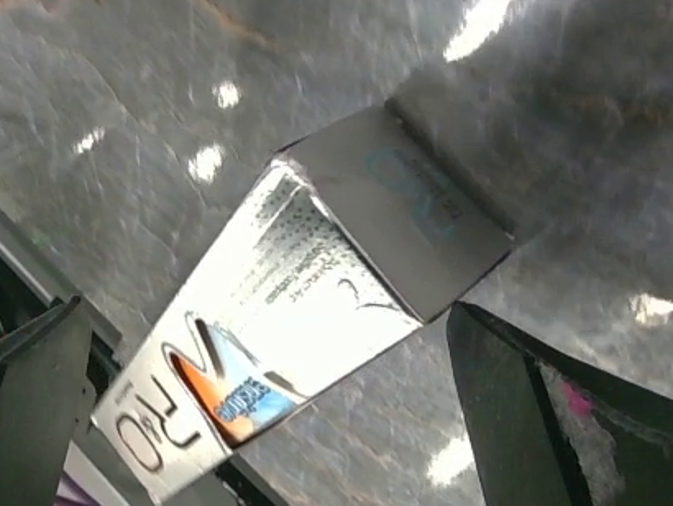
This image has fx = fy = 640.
the box width estimate: 45 mm
sensor-to-box distance: 130 mm
